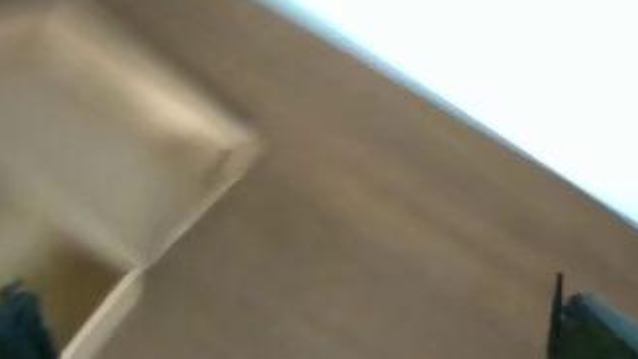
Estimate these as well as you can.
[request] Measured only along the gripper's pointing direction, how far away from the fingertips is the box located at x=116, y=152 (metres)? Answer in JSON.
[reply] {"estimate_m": 0.377}
